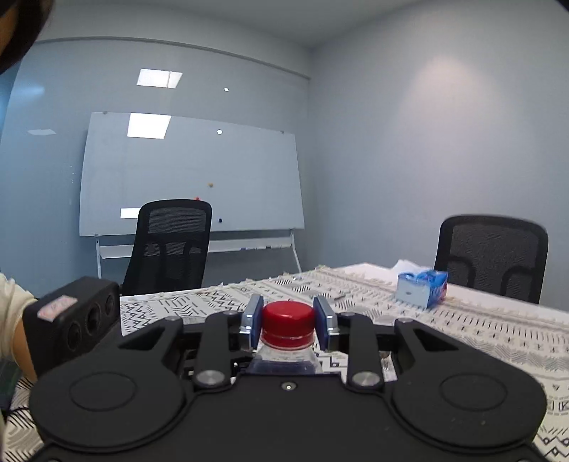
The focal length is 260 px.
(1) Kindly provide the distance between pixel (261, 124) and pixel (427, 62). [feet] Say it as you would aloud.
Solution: five feet
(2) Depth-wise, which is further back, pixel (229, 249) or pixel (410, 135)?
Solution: pixel (229, 249)
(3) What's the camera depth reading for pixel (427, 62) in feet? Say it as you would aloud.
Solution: five feet
